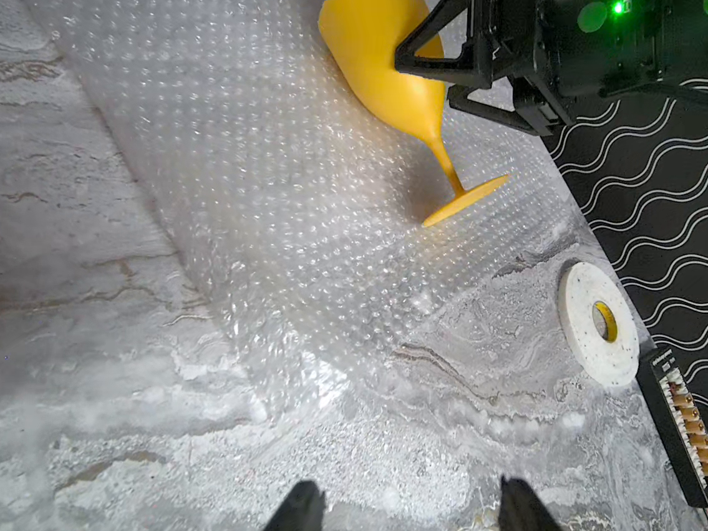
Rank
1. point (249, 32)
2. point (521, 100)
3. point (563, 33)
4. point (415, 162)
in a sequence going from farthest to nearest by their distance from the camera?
point (415, 162) → point (249, 32) → point (521, 100) → point (563, 33)

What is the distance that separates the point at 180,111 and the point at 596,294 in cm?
40.9

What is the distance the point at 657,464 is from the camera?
1.254 ft

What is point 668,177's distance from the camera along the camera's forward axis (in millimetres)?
442

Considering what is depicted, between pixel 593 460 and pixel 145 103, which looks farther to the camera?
pixel 593 460

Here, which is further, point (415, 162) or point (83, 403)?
point (415, 162)

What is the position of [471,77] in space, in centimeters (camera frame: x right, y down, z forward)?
(7.1, -10.4, 24.1)

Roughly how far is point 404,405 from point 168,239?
168 mm

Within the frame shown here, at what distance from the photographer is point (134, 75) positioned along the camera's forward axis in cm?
27.0

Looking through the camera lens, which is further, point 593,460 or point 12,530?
point 593,460

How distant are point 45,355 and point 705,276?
597 millimetres

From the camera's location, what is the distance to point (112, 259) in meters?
0.23

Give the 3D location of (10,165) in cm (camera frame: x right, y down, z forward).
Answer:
(-15.8, -4.4, 22.5)

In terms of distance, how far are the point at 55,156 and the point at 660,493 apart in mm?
536

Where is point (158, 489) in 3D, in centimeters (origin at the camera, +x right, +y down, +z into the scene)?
(-8.6, 9.5, 20.3)

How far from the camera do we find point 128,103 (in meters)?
0.26

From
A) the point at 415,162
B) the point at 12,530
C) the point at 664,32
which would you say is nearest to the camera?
the point at 12,530

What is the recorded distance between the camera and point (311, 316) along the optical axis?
10.43 inches

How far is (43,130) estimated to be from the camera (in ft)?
0.78

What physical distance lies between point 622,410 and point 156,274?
0.42 meters

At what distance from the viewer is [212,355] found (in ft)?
0.77

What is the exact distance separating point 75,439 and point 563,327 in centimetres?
37.3

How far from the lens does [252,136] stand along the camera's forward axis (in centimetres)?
29.3
